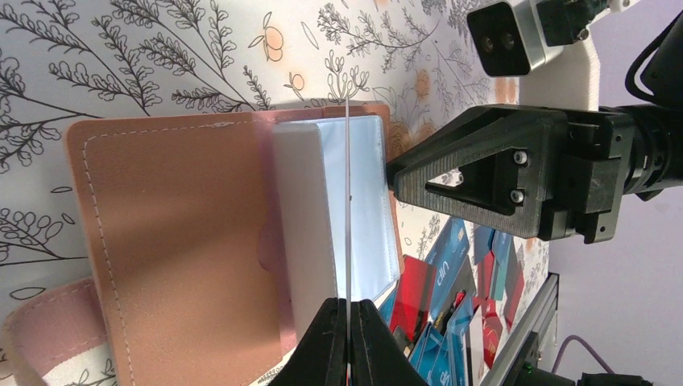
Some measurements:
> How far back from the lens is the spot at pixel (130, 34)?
4.1in.
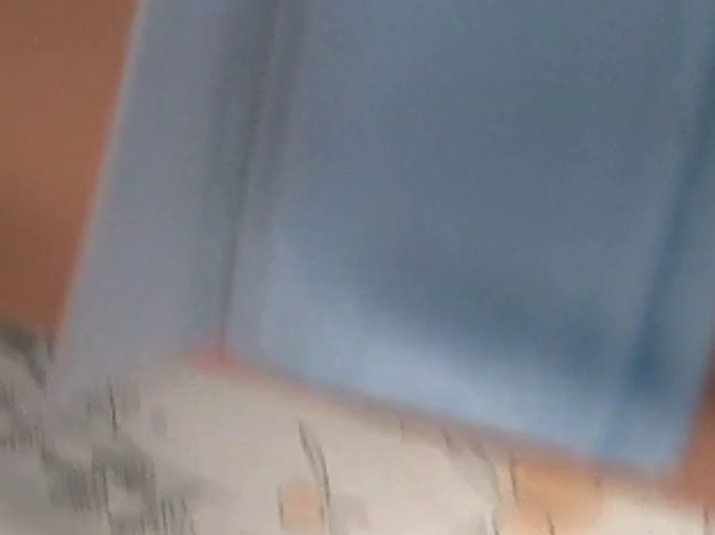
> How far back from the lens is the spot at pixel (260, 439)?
6.7in.
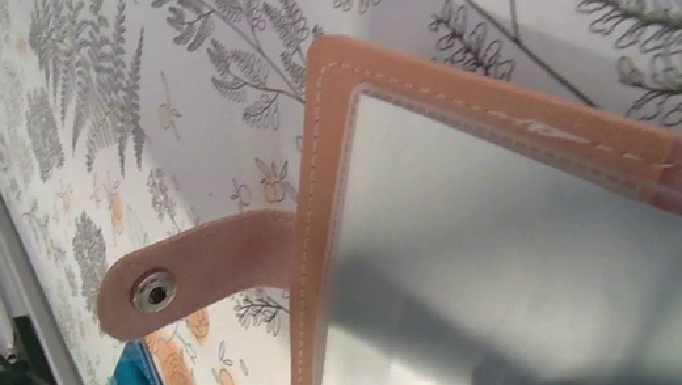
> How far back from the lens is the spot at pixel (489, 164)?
3.1in.
